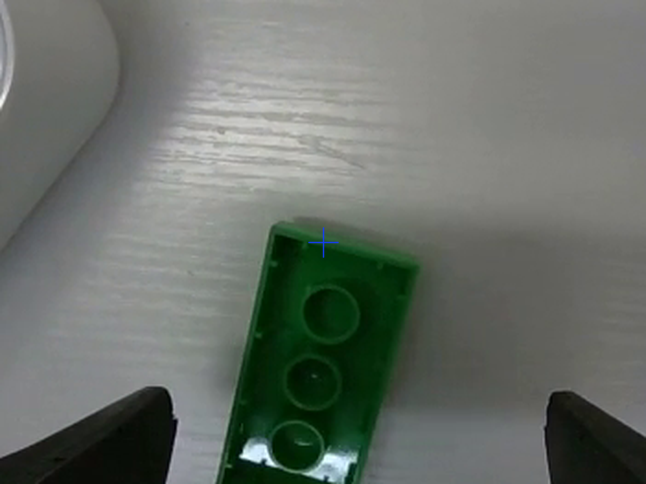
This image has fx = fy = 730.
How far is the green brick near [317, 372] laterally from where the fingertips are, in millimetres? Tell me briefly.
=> For the green brick near [317, 372]: 9mm left.
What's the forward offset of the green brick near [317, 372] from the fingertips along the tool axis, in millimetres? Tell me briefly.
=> 11mm more.
